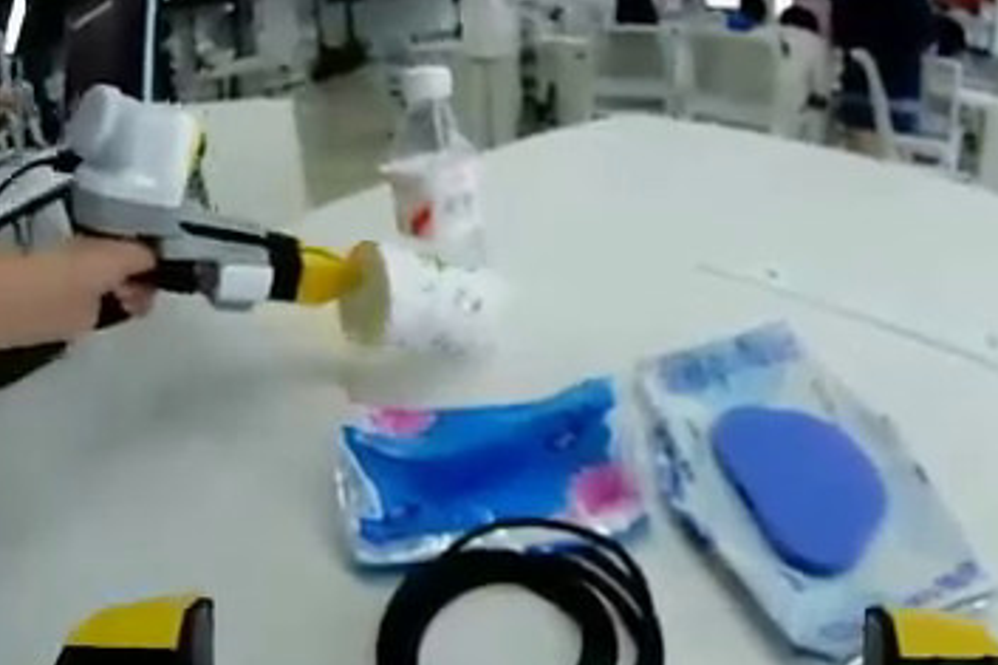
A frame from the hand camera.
To fit around the paper cup seen at (414, 301), the fingers should spread 5.3 centimetres.
The longest visible dimension of the paper cup seen at (414, 301) is 9.2 centimetres.
Of the blue packet seen at (425, 476) and the paper cup seen at (414, 301), the one with the larger depth is the paper cup.
